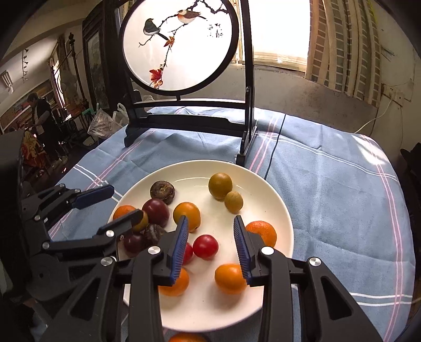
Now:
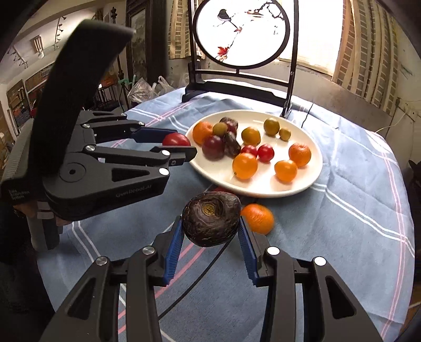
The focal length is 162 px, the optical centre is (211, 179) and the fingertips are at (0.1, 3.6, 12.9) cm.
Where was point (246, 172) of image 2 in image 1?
[173, 292]
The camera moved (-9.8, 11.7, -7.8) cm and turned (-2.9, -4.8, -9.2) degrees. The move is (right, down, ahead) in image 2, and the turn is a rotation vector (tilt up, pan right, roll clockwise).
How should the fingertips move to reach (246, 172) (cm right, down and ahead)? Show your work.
Match in image 1: (173, 292)
Lens distortion: too large to triangulate
Depth ≈ 22.8 cm
Right of the camera ≈ 5.1 cm
Down from the camera ≈ -1.0 cm
Offset = (right, down, depth) − fingertips = (5.1, -1.0, 22.8) − (0.1, 3.6, 12.9) = (5.0, -4.6, 9.9) cm
Between the fingers? no
